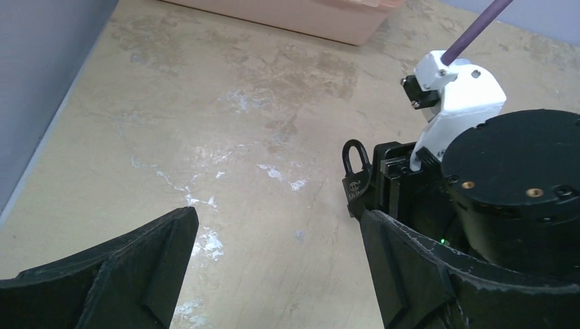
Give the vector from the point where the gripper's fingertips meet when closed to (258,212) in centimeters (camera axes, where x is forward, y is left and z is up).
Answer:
(24.2, 3.9, -3.5)

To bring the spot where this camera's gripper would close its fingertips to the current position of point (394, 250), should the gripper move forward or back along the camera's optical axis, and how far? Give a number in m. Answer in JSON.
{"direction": "back", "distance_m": 0.044}

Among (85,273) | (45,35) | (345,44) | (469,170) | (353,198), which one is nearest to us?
(85,273)

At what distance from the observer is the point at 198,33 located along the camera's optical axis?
0.459m

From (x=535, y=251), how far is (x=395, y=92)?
1.393 feet

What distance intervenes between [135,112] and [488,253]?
0.422 meters

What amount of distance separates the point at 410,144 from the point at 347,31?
0.322m

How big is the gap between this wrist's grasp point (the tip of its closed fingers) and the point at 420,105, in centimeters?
12.7

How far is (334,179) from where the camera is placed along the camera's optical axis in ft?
1.399

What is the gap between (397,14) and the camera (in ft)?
1.849

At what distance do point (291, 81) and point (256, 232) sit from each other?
0.784 feet

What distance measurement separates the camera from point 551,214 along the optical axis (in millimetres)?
102

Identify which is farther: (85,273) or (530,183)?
(530,183)

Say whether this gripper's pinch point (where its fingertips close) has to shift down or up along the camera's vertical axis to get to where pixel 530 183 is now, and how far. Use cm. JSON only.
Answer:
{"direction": "up", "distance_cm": 1.8}

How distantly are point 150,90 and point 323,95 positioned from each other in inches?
10.07

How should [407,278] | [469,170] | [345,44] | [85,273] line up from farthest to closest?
[345,44], [469,170], [407,278], [85,273]

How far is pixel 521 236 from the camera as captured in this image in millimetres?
112

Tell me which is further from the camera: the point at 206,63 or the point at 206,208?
the point at 206,63

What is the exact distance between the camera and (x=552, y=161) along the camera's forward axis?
0.361 feet

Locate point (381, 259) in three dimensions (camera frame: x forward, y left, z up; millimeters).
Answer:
(119, -35, -37)

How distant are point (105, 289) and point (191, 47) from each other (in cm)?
44.3

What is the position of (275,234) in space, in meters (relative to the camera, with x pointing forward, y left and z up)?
(0.386, 0.025, -0.088)

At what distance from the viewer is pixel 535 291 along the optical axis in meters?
0.045

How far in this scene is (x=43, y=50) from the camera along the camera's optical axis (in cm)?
36.3

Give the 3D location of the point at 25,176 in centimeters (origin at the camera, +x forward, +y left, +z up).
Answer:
(34.8, 32.2, -1.1)

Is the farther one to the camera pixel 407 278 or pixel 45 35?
pixel 45 35

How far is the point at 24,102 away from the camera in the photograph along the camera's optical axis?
35.3 centimetres
